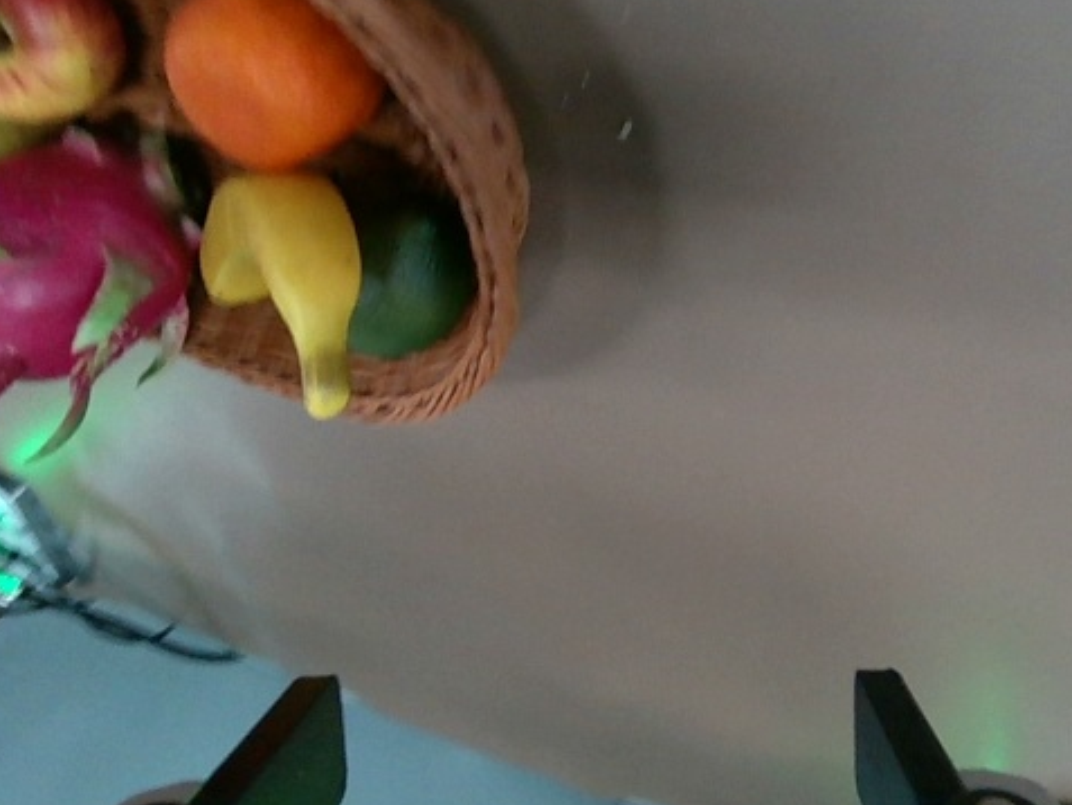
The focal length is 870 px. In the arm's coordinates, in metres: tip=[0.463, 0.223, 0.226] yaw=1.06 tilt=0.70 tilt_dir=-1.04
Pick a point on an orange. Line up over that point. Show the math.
Orange: at (275, 86)
Where the gripper would land: (856, 156)
Gap right in the image ≈ -0.191 m
Gap up in the image ≈ 0.033 m
Image right, in the arm's axes = (cos(yaw), sin(yaw)) = (cos(1.06), sin(1.06)) = (0.489, 0.872)
Image up, in the arm's axes = (-sin(yaw), cos(yaw)) = (-0.872, 0.489)
Move = gap right · image right + gap up · image up = -0.191 · (0.489, 0.872) + 0.033 · (-0.872, 0.489) = (-0.122, -0.150) m
Target = tip + move = (0.463, 0.223) + (-0.122, -0.150) = (0.341, 0.073) m
Length of the move = √((-0.122)² + (-0.150)²) = 0.193 m
Lined up before moving (within 0.02 m)? 0.193 ≥ 0.02, so no
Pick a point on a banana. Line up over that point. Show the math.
Banana: at (279, 237)
Where the gripper would land: (856, 156)
Gap right in the image ≈ -0.186 m
Gap up in the image ≈ -0.015 m
Image right, in the arm's axes = (cos(yaw), sin(yaw)) = (cos(1.06), sin(1.06)) = (0.489, 0.872)
Image up, in the arm's axes = (-sin(yaw), cos(yaw)) = (-0.872, 0.489)
Move = gap right · image right + gap up · image up = -0.186 · (0.489, 0.872) + (-0.015) · (-0.872, 0.489) = (-0.078, -0.170) m
Target = tip + move = (0.463, 0.223) + (-0.078, -0.170) = (0.385, 0.053) m
Length of the move = √((-0.078)² + (-0.170)²) = 0.187 m
Lined up before moving (within 0.02 m)? 0.187 ≥ 0.02, so no
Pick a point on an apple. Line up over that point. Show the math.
Apple: at (46, 57)
Where the gripper would land: (856, 156)
Gap right in the image ≈ -0.333 m
Gap up in the image ≈ 0.019 m
Image right, in the arm's axes = (cos(yaw), sin(yaw)) = (cos(1.06), sin(1.06)) = (0.489, 0.872)
Image up, in the arm's axes = (-sin(yaw), cos(yaw)) = (-0.872, 0.489)
Move = gap right · image right + gap up · image up = -0.333 · (0.489, 0.872) + 0.019 · (-0.872, 0.489) = (-0.179, -0.281) m
Target = tip + move = (0.463, 0.223) + (-0.179, -0.281) = (0.284, -0.058) m
Length of the move = √((-0.179)² + (-0.281)²) = 0.333 m
Lined up before moving (within 0.02 m)? 0.333 ≥ 0.02, so no
